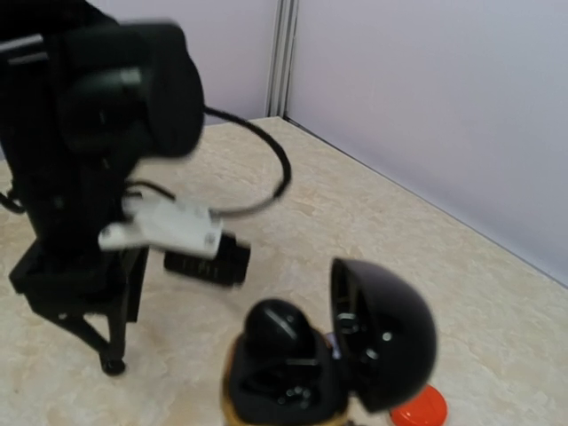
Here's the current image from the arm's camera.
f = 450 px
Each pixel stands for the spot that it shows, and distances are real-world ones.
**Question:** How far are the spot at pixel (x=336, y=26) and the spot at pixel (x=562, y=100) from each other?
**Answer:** They're about 43.9cm apart.

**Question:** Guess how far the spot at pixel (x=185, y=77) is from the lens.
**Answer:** About 22.6cm.

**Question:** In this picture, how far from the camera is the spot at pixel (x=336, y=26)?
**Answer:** Approximately 80.9cm.

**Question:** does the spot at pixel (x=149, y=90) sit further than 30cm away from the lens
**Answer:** No

